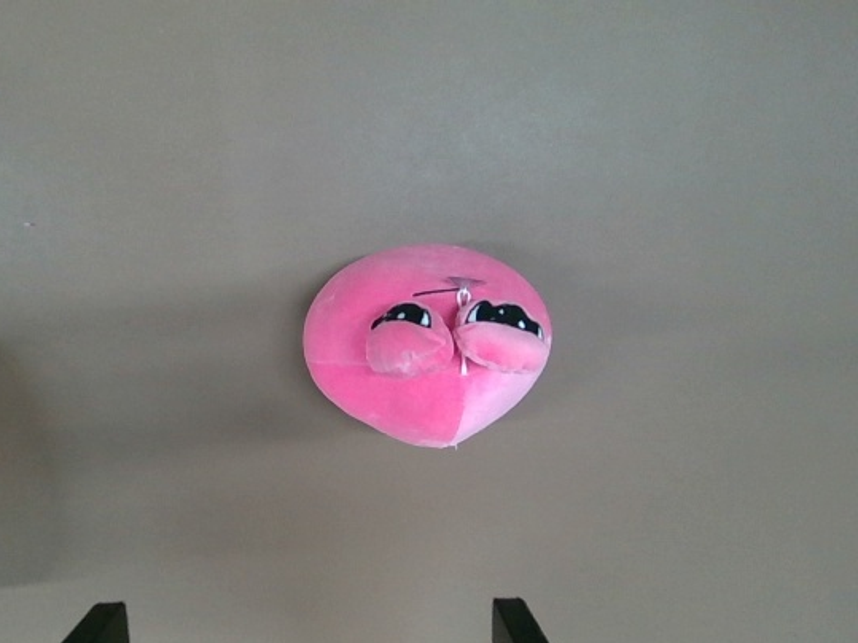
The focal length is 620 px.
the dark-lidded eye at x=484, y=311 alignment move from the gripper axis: right: 94 millimetres, up: 79 millimetres
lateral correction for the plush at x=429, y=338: right: 57 millimetres
